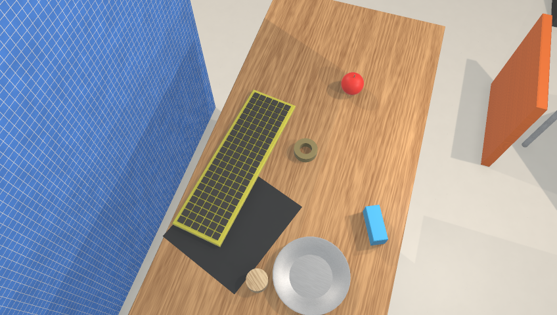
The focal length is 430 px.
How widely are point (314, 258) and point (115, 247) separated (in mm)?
910

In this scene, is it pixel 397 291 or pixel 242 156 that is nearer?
pixel 242 156

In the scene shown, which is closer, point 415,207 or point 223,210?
point 223,210

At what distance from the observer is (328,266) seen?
989 mm

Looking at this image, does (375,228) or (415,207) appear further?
(415,207)

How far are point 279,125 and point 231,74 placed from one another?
1286mm

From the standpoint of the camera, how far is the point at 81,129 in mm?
1184

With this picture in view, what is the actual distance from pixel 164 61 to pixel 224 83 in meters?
0.79

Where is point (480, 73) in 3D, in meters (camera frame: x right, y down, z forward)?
(1.110, -0.460, 2.349)

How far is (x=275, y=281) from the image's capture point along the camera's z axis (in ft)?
3.14

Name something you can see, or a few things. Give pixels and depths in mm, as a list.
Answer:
- keyboard (234, 168): 1087 mm
- plate (311, 275): 979 mm
- block (375, 225): 996 mm

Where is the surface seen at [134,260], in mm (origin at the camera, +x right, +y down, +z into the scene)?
(-603, 435, 1796)

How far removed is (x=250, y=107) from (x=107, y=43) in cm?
43.7

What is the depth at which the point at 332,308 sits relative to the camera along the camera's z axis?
92.9 cm

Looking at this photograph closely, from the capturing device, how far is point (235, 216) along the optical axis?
1035mm

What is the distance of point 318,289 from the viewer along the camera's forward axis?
965 millimetres

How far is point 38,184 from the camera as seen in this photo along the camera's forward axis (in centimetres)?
107.5

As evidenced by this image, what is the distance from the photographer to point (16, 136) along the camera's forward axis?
0.96 metres
